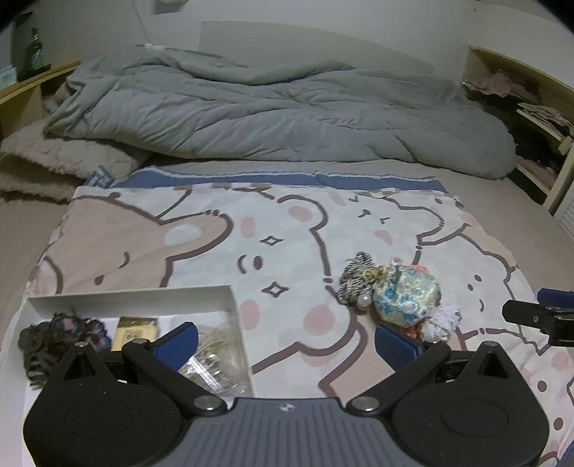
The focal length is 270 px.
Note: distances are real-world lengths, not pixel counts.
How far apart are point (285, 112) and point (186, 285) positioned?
58.1 centimetres

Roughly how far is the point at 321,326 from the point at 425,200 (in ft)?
1.53

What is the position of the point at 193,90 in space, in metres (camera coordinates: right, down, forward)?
(-0.274, -0.506, 0.637)

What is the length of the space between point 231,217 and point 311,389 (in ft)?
1.05

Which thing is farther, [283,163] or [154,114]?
[283,163]

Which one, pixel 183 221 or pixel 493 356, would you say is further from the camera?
pixel 183 221

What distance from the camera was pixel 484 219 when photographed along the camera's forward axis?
62.3 centimetres

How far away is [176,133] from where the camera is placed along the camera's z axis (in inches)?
22.19

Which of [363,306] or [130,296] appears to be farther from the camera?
[363,306]

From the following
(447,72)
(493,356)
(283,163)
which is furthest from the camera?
(447,72)

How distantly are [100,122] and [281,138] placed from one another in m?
0.47

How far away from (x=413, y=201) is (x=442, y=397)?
62.5 centimetres

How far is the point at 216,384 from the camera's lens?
23.5 centimetres

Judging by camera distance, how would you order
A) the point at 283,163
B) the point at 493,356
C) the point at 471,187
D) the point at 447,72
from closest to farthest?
the point at 493,356 → the point at 283,163 → the point at 471,187 → the point at 447,72

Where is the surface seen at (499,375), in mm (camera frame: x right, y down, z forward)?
(74, 39, 65)

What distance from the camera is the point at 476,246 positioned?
0.51m

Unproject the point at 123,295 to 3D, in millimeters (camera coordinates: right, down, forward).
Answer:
(-203, 41, 289)

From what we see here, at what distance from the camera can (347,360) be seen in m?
0.31

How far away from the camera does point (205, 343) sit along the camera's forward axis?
0.880ft

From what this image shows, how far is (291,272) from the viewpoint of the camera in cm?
40.3

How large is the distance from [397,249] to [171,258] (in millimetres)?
401

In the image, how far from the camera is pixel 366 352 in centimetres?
32.1

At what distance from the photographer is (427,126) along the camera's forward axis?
0.81 m
